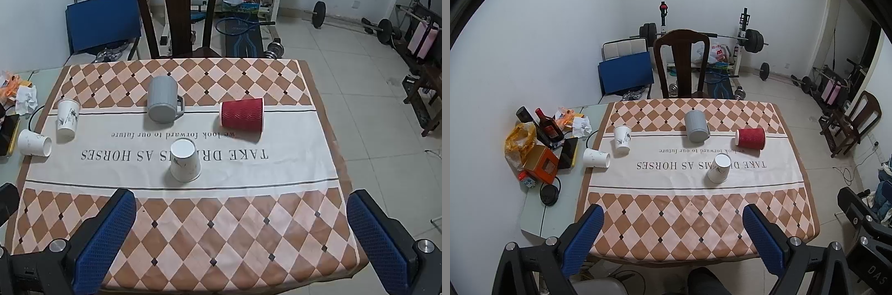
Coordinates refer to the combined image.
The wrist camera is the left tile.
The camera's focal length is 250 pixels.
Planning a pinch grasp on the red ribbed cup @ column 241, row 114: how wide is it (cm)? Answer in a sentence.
The true width of the red ribbed cup @ column 241, row 114 is 10.5 cm.
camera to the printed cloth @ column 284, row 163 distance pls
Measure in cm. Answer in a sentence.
From the lens, the printed cloth @ column 284, row 163 is about 61.5 cm away.
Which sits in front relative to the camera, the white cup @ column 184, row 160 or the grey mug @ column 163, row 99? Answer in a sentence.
Between the white cup @ column 184, row 160 and the grey mug @ column 163, row 99, the lens is nearest to the white cup.
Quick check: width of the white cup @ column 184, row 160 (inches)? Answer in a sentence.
The real width of the white cup @ column 184, row 160 is roughly 2.4 in.
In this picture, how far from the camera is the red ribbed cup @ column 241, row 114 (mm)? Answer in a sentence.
From where the picture was taken, the red ribbed cup @ column 241, row 114 is about 619 mm away.
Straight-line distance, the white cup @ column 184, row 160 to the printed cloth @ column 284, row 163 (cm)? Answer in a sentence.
Taking depth into account, the white cup @ column 184, row 160 and the printed cloth @ column 284, row 163 are 24.8 cm apart.
